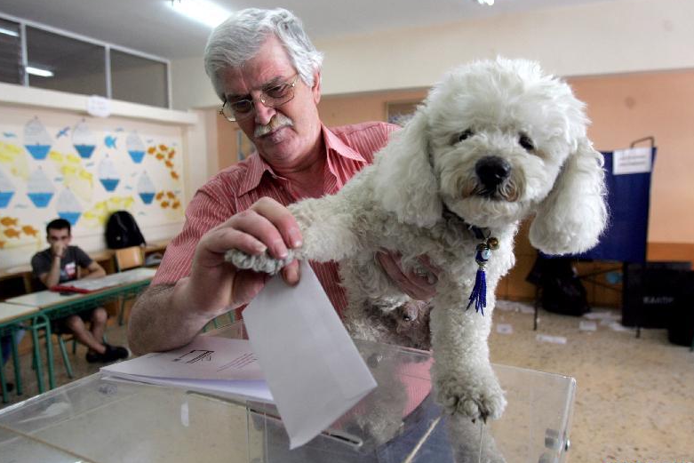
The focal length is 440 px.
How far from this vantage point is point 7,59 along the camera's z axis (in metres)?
4.26

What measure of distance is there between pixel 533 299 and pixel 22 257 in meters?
5.63

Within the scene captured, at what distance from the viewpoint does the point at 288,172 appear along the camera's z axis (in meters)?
1.29

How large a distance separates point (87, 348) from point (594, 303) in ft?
17.8

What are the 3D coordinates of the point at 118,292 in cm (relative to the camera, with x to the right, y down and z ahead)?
(-188, 51, 365)

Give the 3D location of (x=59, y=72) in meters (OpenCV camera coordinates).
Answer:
(-3.13, -1.73, 4.78)

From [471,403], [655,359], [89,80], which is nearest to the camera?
[471,403]

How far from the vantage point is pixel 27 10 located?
13.6 ft

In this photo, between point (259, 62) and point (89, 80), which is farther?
point (89, 80)

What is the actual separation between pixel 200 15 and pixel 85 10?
1051mm

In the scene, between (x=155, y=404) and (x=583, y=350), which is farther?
(x=583, y=350)

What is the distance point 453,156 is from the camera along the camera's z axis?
2.59 feet

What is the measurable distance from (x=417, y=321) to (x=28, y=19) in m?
5.18

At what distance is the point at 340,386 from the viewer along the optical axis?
581mm

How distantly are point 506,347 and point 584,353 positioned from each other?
0.65 meters

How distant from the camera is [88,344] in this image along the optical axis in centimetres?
383

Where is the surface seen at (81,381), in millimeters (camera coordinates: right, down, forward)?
(-628, 355, 1047)

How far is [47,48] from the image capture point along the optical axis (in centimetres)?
466

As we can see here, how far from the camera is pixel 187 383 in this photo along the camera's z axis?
831mm

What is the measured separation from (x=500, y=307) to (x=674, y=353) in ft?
5.67

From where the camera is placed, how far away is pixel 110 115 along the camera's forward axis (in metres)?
5.19

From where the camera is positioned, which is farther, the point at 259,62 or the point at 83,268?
the point at 83,268

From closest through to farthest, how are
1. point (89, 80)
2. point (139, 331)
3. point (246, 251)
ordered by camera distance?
point (246, 251) → point (139, 331) → point (89, 80)
